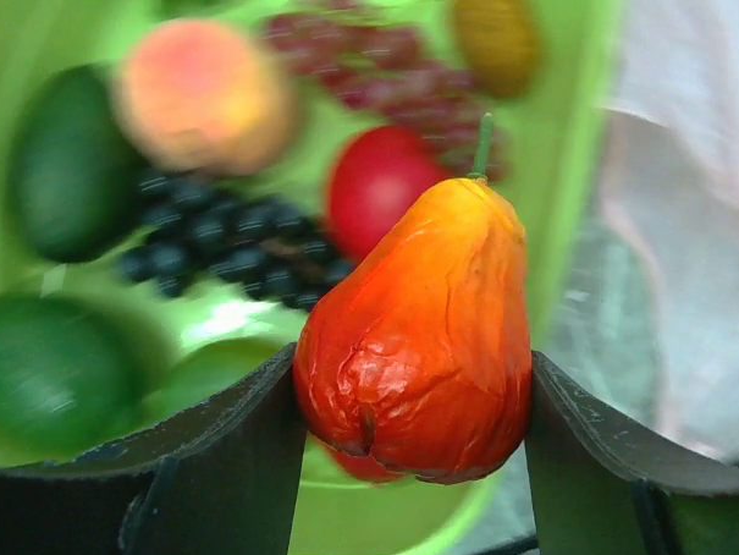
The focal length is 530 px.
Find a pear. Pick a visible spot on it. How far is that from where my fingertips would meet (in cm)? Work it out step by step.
Where the fingertips would meet: at (421, 358), depth ≈ 14.9 cm
Pear: at (422, 330), depth ≈ 11.1 cm
Forward = object depth - fingertip depth = 11.1 - 14.9 = -3.8 cm
Right of the fingertips ≈ 0.2 cm
Down from the fingertips ≈ -1.0 cm
Straight-line distance = sqrt(forward^2 + right^2 + down^2) = sqrt((-3.8)^2 + 0.2^2 + (-1.0)^2) = 3.9 cm
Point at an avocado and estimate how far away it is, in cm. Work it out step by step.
Location: (67, 159)
Edge pixels: (35, 97), (107, 248)
Size in the image = sqrt((107 - 35)^2 + (248 - 97)^2) = 167 px
Real size ≈ 7.7 cm
Depth = focal length * real size / size in the image = 530 * 7.7 / 167 = 24.4 cm
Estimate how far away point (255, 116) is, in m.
0.247
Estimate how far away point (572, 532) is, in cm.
8.6
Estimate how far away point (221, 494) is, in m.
0.078
